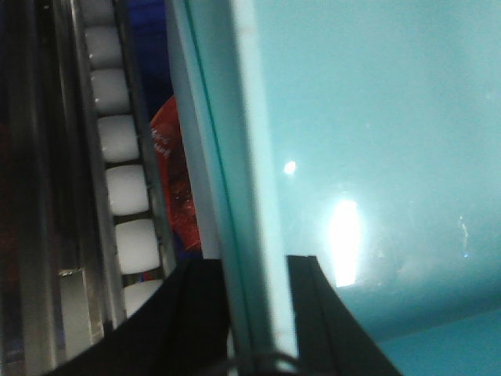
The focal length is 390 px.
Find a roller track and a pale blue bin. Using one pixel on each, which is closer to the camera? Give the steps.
Roller track: at (126, 189), depth ≈ 25.5 cm
Pale blue bin: at (376, 157), depth ≈ 18.8 cm
Compare the depths: 18.8 < 25.5
Answer: pale blue bin
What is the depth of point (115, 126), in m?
0.27
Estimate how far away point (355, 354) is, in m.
0.07
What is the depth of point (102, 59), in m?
0.28
